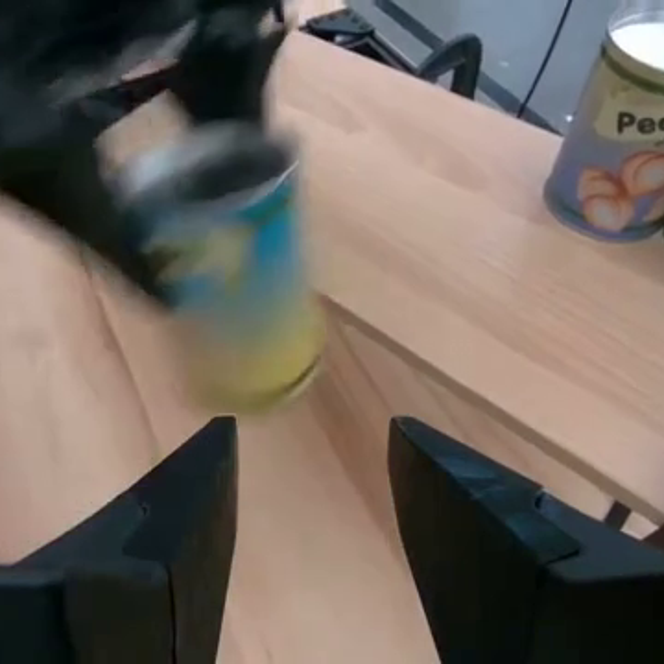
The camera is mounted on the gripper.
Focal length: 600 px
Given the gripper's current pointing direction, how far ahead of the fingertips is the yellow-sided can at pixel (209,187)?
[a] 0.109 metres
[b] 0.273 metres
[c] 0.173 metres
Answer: [a] 0.109 metres
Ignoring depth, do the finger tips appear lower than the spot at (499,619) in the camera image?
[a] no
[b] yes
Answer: [a] no
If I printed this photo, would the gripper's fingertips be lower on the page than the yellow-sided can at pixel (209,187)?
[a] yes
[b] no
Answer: [a] yes
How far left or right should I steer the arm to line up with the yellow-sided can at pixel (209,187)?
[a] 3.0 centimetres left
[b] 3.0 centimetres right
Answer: [a] 3.0 centimetres left
